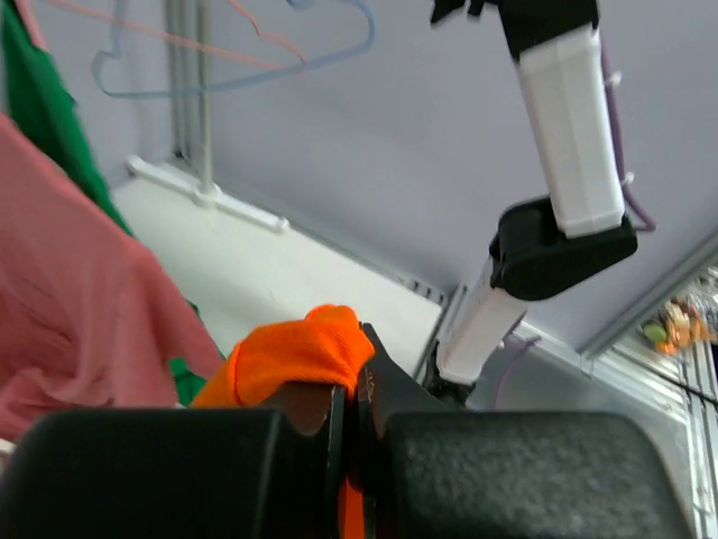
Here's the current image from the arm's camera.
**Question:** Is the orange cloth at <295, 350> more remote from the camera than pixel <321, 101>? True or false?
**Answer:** false

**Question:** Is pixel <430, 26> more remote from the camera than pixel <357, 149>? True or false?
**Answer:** false

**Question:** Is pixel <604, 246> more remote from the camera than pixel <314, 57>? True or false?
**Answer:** false

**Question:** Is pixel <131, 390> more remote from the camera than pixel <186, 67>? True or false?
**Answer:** false

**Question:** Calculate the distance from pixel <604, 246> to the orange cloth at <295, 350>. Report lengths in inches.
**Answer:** 14.2 inches

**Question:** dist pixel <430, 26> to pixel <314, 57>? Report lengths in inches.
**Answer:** 8.7 inches

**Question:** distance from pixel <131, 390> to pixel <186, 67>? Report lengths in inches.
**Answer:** 29.1 inches

